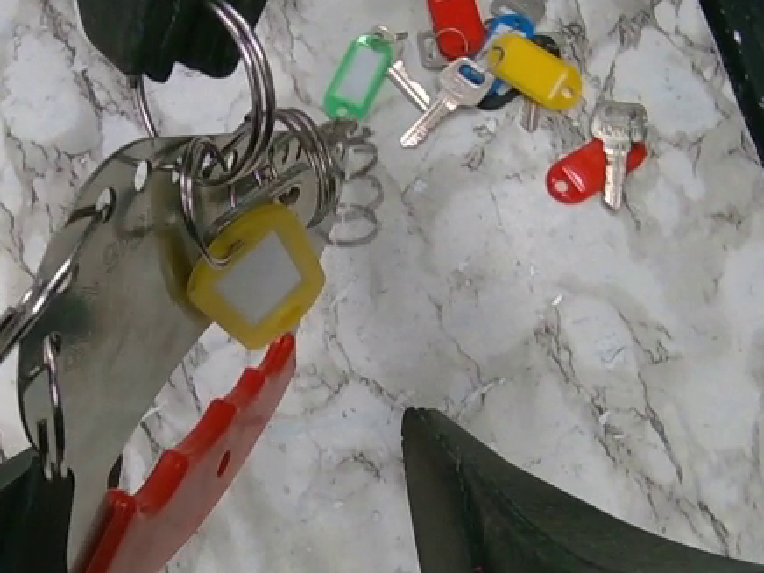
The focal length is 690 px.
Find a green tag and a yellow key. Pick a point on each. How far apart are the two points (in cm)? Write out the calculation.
Green tag: pixel (360, 76), depth: about 34.0 cm
Yellow key: pixel (519, 60), depth: about 32.2 cm
Gap across the image: about 7.3 cm
Depth gap = 34.0 - 32.2 = 1.8 cm
Straight-line distance = sqrt(gap across the image^2 + depth gap^2) = sqrt(7.3^2 + 1.8^2) = 7.5 cm
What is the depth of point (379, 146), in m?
0.33
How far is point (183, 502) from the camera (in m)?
0.14
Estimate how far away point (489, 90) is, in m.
0.33
